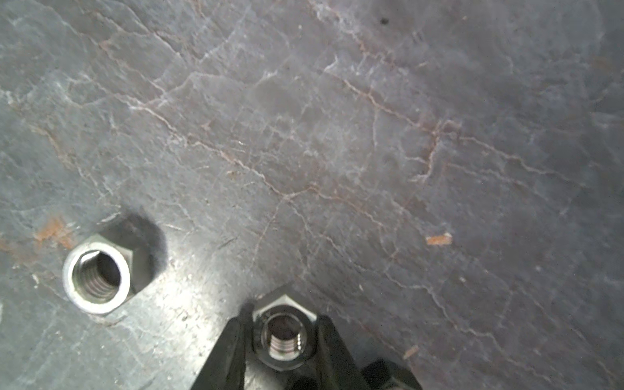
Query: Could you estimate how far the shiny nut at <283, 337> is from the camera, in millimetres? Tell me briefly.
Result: The distance from the camera to the shiny nut at <283, 337> is 99 mm.
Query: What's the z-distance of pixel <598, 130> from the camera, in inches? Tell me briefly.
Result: Pixel <598, 130> appears at a camera distance of 4.1 in.
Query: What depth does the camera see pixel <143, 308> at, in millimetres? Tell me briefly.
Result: From where the picture was taken, pixel <143, 308> is about 95 mm away.
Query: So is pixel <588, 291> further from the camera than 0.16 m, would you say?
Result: No
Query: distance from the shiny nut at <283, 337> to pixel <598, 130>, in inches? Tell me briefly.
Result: The distance of the shiny nut at <283, 337> from pixel <598, 130> is about 5.1 in.
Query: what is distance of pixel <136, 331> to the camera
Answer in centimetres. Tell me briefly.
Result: From the lens, pixel <136, 331> is about 9.6 cm away.
